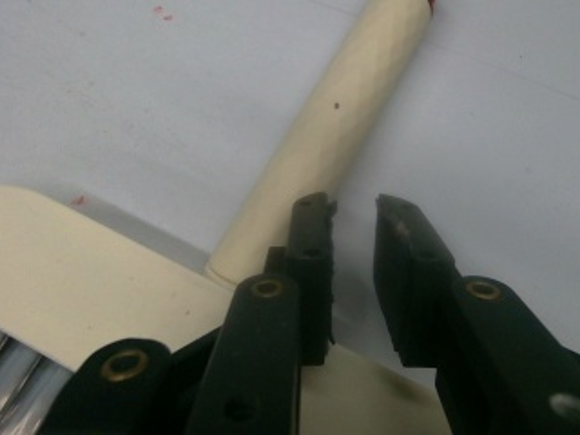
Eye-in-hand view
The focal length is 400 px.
**How far back from the lens is the brush handle at x=336, y=116? I need it in meters. Use a full sentence.**
Seen from the camera, the brush handle at x=336, y=116 lies at a depth of 0.117 m.

**Please tell me whether the spot at x=209, y=191 or the spot at x=318, y=252 is farther from the camera. Use a full sentence.**
Depth comparison of the spot at x=209, y=191 and the spot at x=318, y=252: the farther is the spot at x=209, y=191.

**how far the spot at x=318, y=252 from the brush handle at x=336, y=116
I need it in meters. Use a full sentence.**
The spot at x=318, y=252 and the brush handle at x=336, y=116 are 0.057 m apart.

**please estimate depth for the spot at x=301, y=173
I need it in meters. Use a full sentence.**
The camera sees the spot at x=301, y=173 at a depth of 0.100 m.

**So how far away from us is the spot at x=247, y=352 in this picture? I need it in meters. Use a full sentence.**
The spot at x=247, y=352 lies at roughly 0.056 m from the camera.

**Find the distance between the spot at x=113, y=142 and the camera. I need it in meters. Use a full sentence.**
In this image, the depth of the spot at x=113, y=142 is roughly 0.136 m.

**Estimate the distance between the camera and the spot at x=249, y=37. I need it in meters. Use a full sentence.**
The spot at x=249, y=37 has a depth from the camera of 0.153 m.

